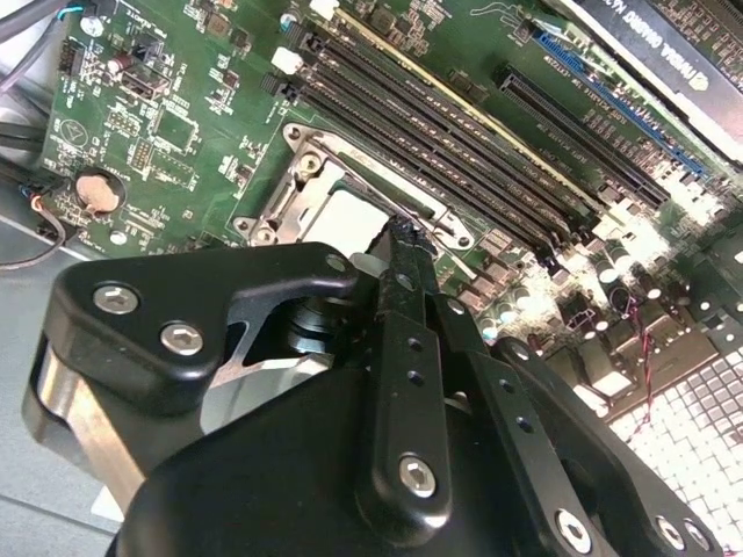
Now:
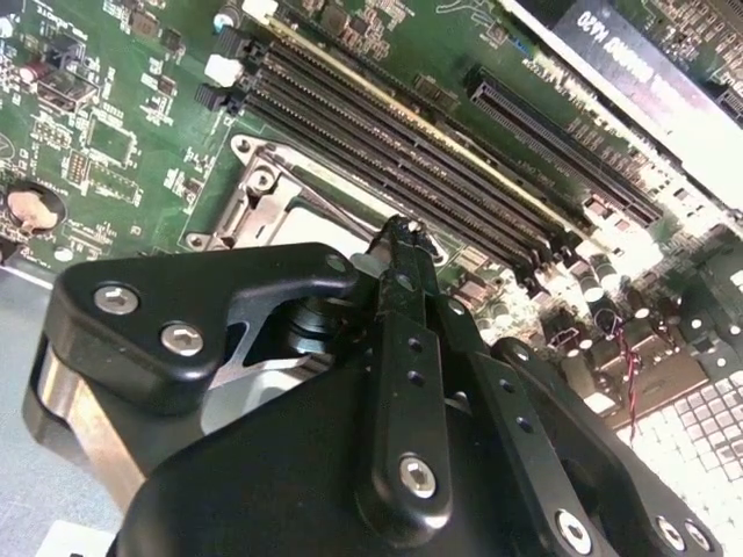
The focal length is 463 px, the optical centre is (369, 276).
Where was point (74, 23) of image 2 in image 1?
[157, 24]
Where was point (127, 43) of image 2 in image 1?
[200, 41]
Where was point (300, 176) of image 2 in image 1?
[344, 161]
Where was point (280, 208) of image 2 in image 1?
[324, 191]
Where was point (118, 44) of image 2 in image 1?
[192, 42]
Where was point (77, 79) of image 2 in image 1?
[153, 73]
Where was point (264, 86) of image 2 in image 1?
[318, 78]
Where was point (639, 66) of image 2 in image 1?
[651, 34]
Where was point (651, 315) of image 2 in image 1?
[662, 298]
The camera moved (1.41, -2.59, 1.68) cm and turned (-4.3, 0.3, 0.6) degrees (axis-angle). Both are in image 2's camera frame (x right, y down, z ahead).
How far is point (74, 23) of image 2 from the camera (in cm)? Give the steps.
Match in image 1: (157, 24)
Lens distortion: small
With the camera's turn undone = (157, 24) rotated by (4.3, -0.3, -0.6) degrees = (141, -21)
Parallax in x = 141 - 74 = 67 px
Pixels from centre = 141 - 369 = -228 px
Depth = (focal length · move right - pixels from centre · move ahead) / parallax = (463 · 1.41 - (-228) · 1.68) / 67 = (652.83 - (-383.04)) / 67 = 1035.87 / 67 = 15.5 cm
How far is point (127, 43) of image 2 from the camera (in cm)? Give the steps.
Match in image 1: (200, 41)
Lens distortion: small
With the camera's turn undone = (200, 41) rotated by (4.3, -0.3, -0.6) degrees = (187, -3)
Parallax in x = 187 - 127 = 60 px
Pixels from centre = 187 - 369 = -182 px
Depth = (focal length · move right - pixels from centre · move ahead) / parallax = (463 · 1.41 - (-182) · 1.68) / 60 = (652.83 - (-305.76)) / 60 = 958.59 / 60 = 16.0 cm
